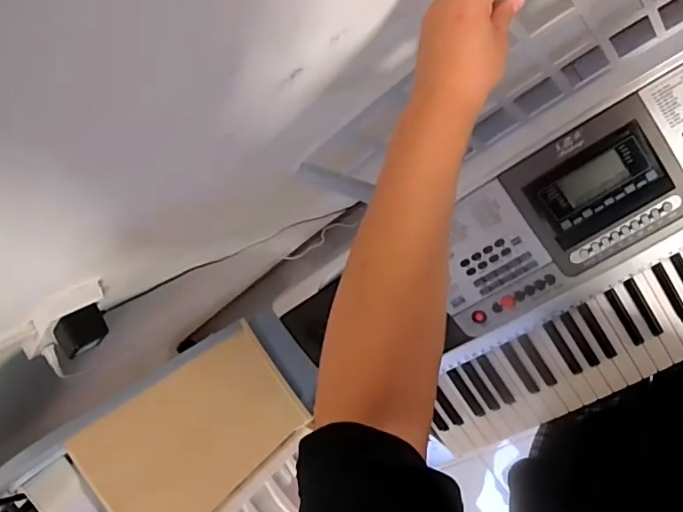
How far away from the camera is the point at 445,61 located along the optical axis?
1.117 feet

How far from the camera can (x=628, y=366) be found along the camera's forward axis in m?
0.624

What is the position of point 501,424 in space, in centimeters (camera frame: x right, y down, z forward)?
(22.3, 24.9, 74.8)

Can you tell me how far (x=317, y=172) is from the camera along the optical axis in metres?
0.515

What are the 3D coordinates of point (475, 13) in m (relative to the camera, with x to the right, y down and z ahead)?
(0.082, -0.164, 0.335)

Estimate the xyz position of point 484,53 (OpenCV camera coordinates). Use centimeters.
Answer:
(9.2, -13.8, 34.2)

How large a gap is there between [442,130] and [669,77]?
0.301 meters

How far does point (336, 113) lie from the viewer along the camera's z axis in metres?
0.568

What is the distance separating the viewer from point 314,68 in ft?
1.524

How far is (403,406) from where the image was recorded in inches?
12.99

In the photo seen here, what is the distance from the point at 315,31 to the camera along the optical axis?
406 millimetres

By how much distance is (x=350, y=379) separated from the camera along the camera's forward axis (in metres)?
0.330

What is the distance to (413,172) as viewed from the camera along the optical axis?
13.44 inches
